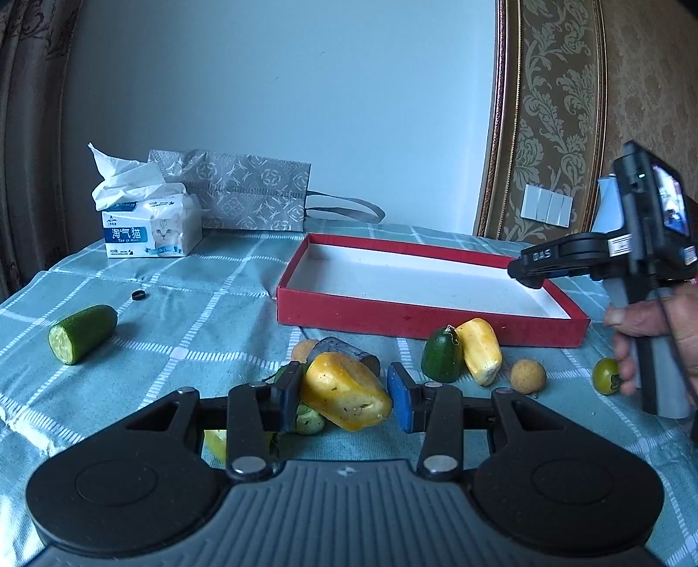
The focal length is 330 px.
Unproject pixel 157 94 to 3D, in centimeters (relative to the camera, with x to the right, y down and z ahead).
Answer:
(-51.0, -53.1, 65.5)

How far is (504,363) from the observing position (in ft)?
0.836

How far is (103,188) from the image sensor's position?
347 millimetres

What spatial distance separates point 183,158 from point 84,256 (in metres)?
0.226

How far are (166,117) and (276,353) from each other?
0.799 meters

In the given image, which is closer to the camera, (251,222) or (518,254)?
(251,222)

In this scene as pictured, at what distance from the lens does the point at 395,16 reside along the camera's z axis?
60.9cm

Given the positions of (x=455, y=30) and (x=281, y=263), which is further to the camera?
(x=455, y=30)

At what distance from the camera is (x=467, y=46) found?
2.096ft

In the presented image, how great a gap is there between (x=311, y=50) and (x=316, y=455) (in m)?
0.844

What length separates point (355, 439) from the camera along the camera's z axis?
172mm

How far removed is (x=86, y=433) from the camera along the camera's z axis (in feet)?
0.442

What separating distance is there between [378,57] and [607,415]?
0.841 metres

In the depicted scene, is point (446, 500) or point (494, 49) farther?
point (494, 49)

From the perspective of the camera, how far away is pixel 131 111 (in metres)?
0.663

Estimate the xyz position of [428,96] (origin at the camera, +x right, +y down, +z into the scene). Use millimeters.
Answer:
(208, -493, 703)

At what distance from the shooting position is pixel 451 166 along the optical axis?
77.9 cm

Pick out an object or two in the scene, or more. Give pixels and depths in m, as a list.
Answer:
- cut cucumber (83,333): 0.189 m
- dark green fruit (441,355): 0.219 m
- small green tomato (606,376): 0.206 m
- small round brown fruit (528,376): 0.210 m
- yellow fruit (345,394): 0.129 m
- checked tablecloth (183,322): 0.261 m
